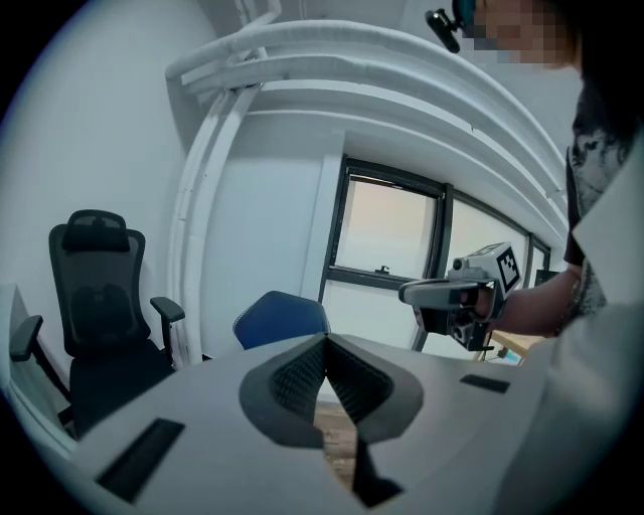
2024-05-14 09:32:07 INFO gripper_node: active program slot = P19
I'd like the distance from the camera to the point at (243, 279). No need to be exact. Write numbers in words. Eighty-five centimetres.
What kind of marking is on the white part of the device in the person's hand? A black-and-white square marker
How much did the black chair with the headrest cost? The photo can't tell us what the chair cost.
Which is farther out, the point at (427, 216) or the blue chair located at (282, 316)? The point at (427, 216).
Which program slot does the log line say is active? The active program slot is P19.
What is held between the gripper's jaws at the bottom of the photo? Nothing
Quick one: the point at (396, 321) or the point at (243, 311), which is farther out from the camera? The point at (396, 321).
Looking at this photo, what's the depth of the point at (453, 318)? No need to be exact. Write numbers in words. Nineteen centimetres.
